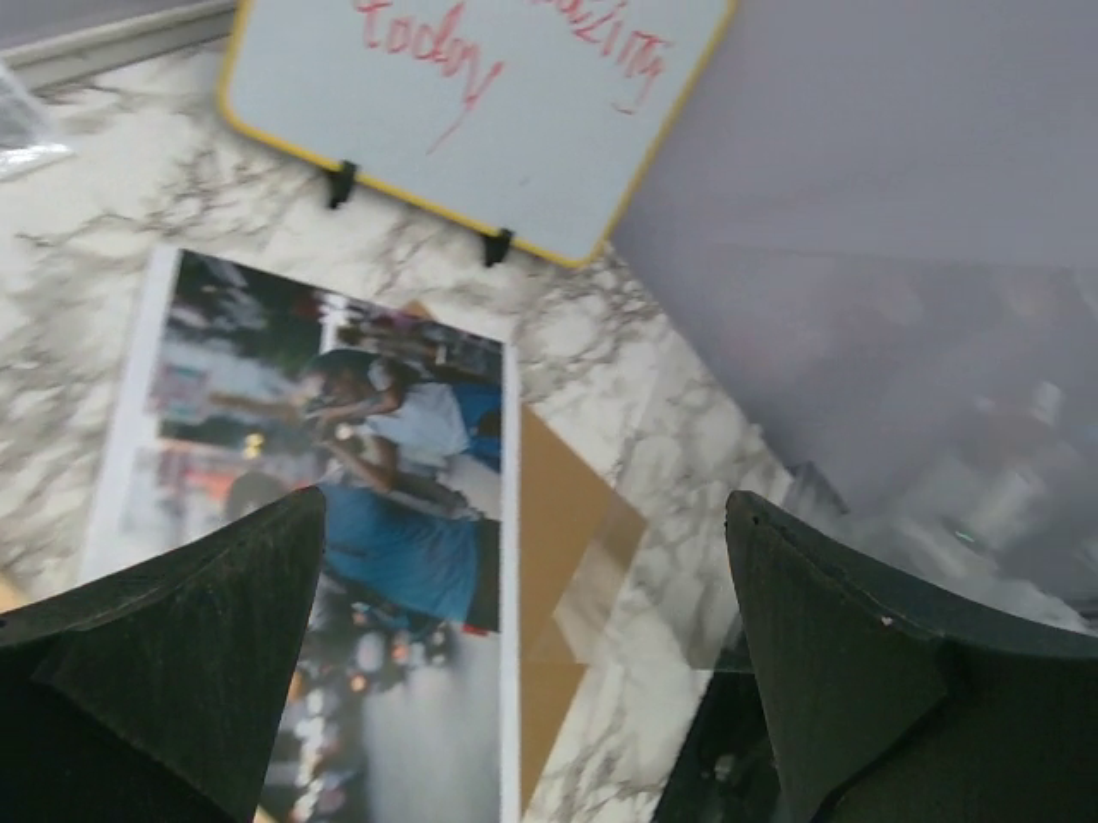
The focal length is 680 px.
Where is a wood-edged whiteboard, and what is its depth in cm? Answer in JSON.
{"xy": [517, 115], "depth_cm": 56.5}
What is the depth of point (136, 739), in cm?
8.2
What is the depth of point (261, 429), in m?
0.46
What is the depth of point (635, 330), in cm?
74.0
